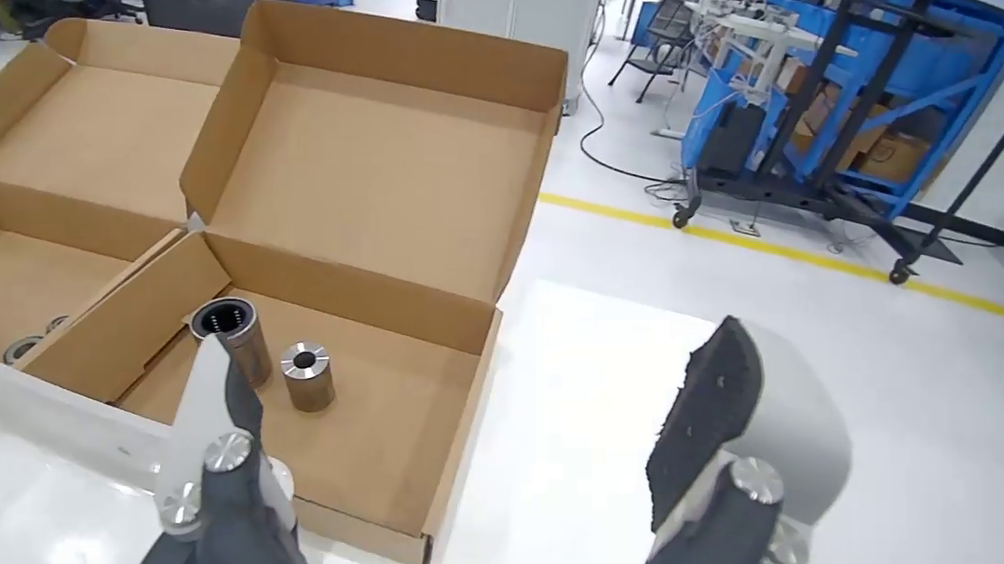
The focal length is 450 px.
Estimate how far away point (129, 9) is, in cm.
366.0
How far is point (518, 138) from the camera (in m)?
0.44
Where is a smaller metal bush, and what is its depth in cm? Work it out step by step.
Position in the image: (307, 374)
Edge pixels: (303, 341), (311, 413)
Size in the image = sqrt((311 - 303)^2 + (413 - 341)^2) = 72 px
Actual size: about 6.2 cm
Distance from the camera = focal length * actual size / size in the image = 450 * 6.2 / 72 = 38.8 cm
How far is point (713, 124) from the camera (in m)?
1.94
